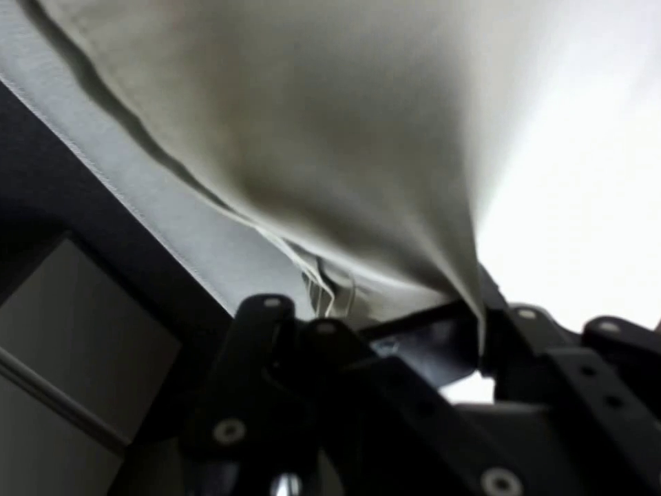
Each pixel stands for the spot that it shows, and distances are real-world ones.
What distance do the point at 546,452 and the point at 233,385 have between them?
58 mm

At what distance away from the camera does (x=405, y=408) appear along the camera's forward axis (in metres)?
0.09

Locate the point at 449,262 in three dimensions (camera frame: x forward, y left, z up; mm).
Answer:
(143, -34, -4)

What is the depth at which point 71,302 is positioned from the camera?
1024 mm

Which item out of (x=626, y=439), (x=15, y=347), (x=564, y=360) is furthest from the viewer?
(x=15, y=347)

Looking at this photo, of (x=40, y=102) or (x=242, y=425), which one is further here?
(x=40, y=102)

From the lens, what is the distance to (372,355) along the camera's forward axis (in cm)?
10.7

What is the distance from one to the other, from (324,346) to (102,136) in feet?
1.01

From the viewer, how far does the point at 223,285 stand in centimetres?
42.7

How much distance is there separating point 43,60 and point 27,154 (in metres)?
0.79

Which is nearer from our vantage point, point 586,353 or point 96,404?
point 586,353

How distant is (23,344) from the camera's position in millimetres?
898

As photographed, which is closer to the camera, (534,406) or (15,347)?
(534,406)

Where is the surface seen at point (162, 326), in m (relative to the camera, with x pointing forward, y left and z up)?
(1.249, 0.403, -0.191)

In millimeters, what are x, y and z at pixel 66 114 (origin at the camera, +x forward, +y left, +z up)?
(351, 176, 89)

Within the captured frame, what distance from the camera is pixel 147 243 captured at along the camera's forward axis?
1.11m

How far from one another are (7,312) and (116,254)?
0.28 metres

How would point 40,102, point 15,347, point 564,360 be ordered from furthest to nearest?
point 15,347 > point 40,102 > point 564,360

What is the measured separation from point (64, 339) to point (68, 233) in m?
0.23

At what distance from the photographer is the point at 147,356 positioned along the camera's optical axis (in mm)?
1170

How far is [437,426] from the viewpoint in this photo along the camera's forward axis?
8.2 cm

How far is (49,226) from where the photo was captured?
111.2 cm
